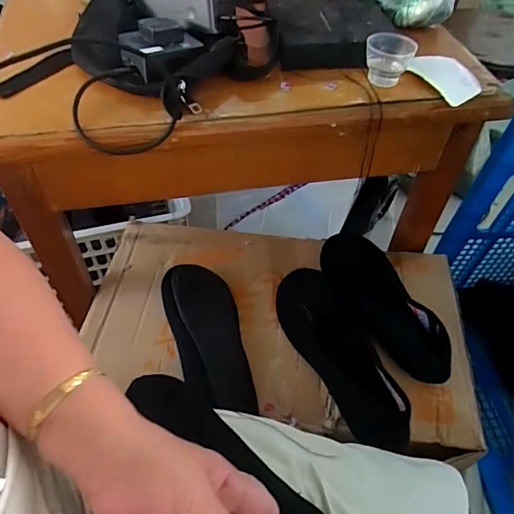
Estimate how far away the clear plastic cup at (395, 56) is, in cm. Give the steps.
Edge pixels: (387, 32), (387, 88)
Real span ~ 6.6 cm
Span in pixels = 88 - 32 = 56 px
Focal length ~ 450 px
Depth = focal length * real span / span in pixels = 450 * 6.6 / 56 = 53.0 cm
